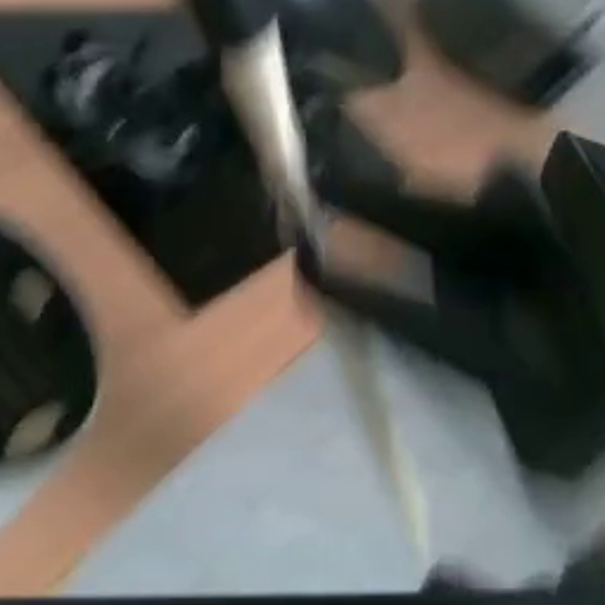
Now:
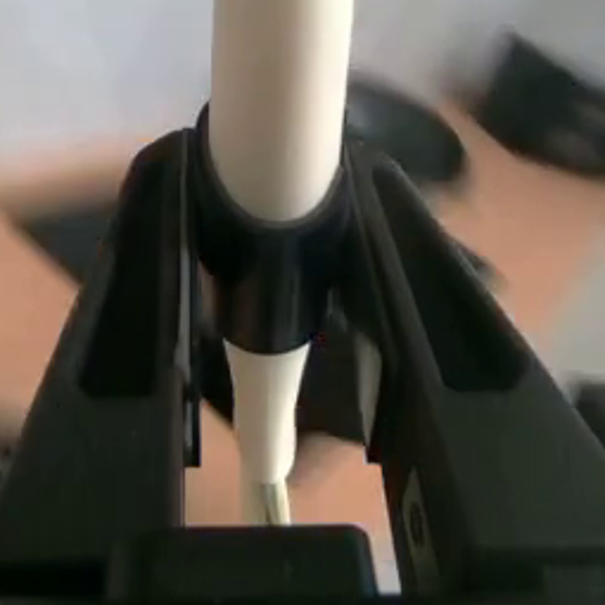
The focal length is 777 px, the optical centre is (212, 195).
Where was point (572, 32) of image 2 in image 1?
out of view
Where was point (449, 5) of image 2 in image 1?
out of view
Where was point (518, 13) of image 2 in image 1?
out of view
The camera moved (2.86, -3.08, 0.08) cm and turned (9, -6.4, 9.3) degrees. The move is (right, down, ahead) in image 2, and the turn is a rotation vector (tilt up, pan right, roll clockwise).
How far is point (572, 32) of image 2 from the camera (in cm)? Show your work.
In image 1: out of view, so can't triangulate
Depth by eye: about 190.6 cm
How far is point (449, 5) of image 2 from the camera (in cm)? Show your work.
In image 1: out of view, so can't triangulate
Depth by eye: about 153.8 cm
